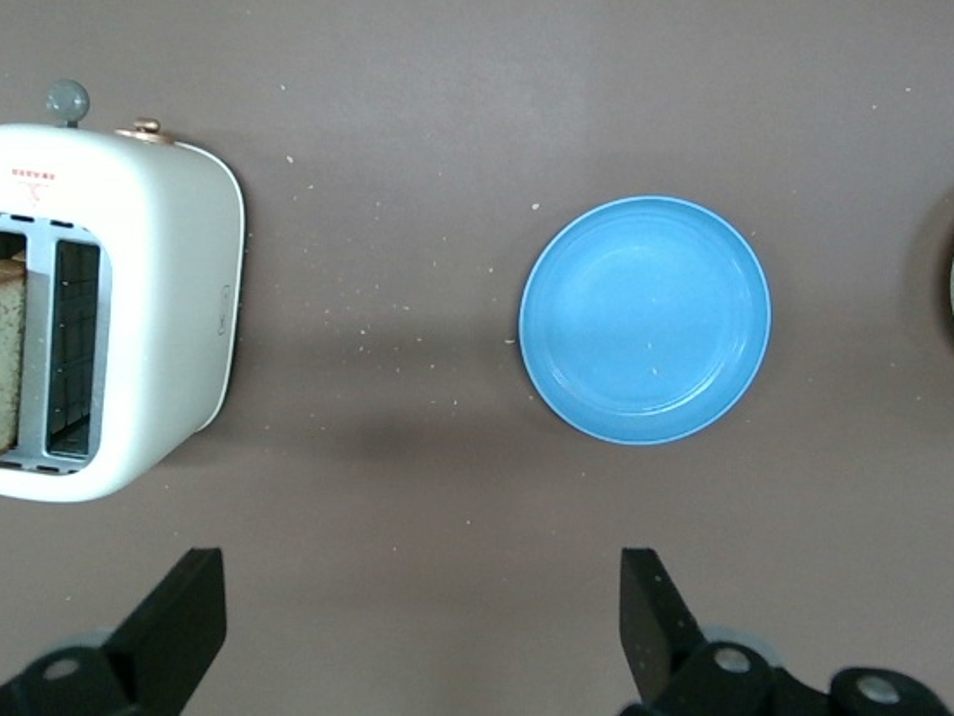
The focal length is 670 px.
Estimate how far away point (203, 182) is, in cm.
45.8
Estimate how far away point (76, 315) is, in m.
0.404
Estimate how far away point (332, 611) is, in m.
0.586
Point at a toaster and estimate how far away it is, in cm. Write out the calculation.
Location: (125, 222)
Endpoints: (64, 500), (95, 131)
Apparent span = √((95 - 64)² + (500 - 131)²) = 370 px
Real span ≈ 21.7 cm
Distance = focal length × real span / apparent span = 670 × 21.7 / 370 = 39.3 cm
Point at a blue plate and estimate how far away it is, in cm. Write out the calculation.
Location: (647, 310)
Endpoints: (521, 319), (769, 319)
Apparent span = 769 - 521 = 248 px
Real span ≈ 19.7 cm
Distance = focal length × real span / apparent span = 670 × 19.7 / 248 = 53.2 cm
